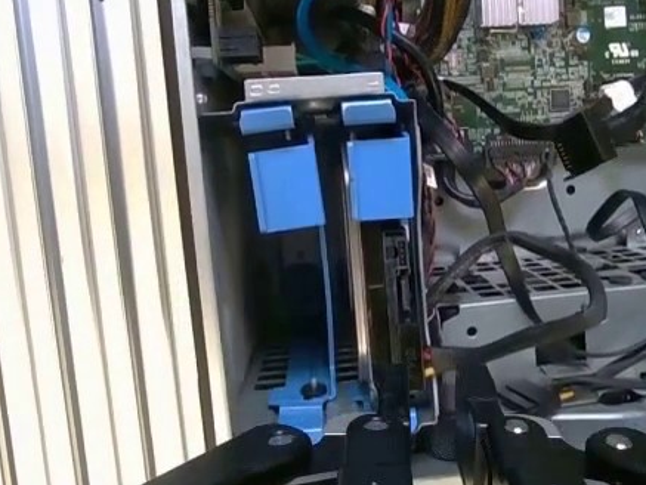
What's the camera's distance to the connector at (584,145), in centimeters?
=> 14.6 cm
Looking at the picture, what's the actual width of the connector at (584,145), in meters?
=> 0.014 m
